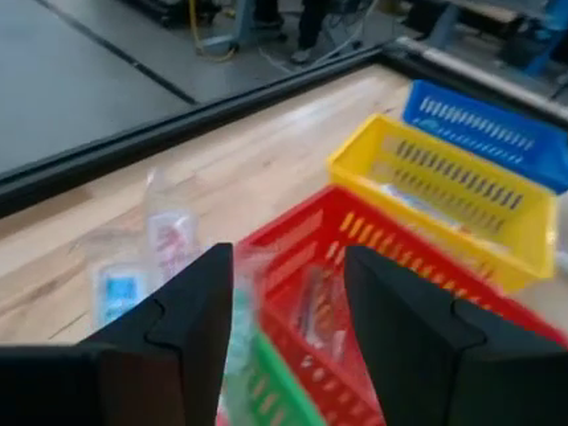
Horizontally in the frame, is the hand to the right or left of the red basket at (332,222)?
A) left B) right
A
The yellow basket at (470,205) is the target. Which way does the green plastic basket at (268,401) have to move in the image to reach it, right or left?
A) left B) right
B
quick depth q: does the yellow basket at (470,205) need to go farther from the cam or closer to the cam to get to the green plastic basket at (268,401)?
A) farther B) closer
B
